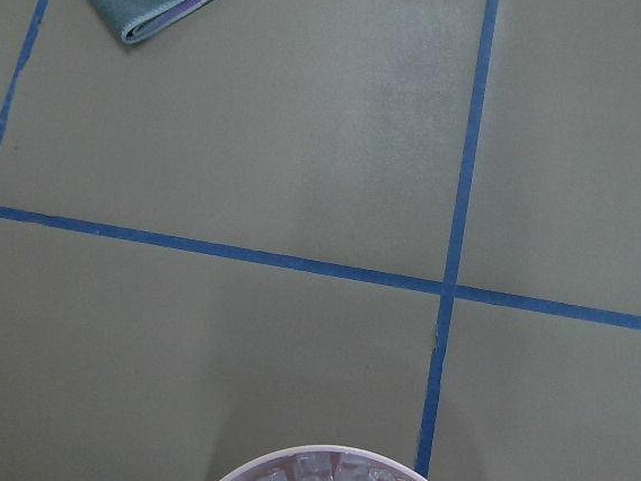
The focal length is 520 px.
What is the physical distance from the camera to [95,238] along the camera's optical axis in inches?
17.16

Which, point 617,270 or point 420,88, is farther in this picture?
point 420,88

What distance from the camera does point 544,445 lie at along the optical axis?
37.2cm

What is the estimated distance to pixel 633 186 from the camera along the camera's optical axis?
40.2 centimetres

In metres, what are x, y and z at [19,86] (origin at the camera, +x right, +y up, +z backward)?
(-0.268, 0.137, -0.471)

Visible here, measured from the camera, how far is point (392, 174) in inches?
16.62

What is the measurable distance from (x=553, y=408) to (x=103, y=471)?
340 mm

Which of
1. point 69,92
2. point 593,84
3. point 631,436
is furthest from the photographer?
point 69,92

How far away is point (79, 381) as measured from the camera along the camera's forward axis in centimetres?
41.3

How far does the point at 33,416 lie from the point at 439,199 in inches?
14.25

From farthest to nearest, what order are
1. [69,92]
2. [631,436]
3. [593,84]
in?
[69,92] > [593,84] > [631,436]

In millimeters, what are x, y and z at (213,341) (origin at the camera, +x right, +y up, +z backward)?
(-83, -79, -409)

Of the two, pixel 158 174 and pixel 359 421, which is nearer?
pixel 359 421

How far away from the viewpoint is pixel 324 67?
0.45m

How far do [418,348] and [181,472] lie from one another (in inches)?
7.91

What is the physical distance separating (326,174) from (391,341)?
0.14 meters

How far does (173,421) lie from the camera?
0.40 metres

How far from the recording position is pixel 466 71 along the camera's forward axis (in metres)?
0.43

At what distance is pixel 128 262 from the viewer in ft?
1.41

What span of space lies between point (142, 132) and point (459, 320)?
0.30 metres

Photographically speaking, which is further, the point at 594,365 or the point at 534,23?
the point at 534,23

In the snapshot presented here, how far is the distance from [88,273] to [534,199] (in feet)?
1.19

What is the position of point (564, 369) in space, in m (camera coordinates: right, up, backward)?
(0.181, -0.096, -0.381)
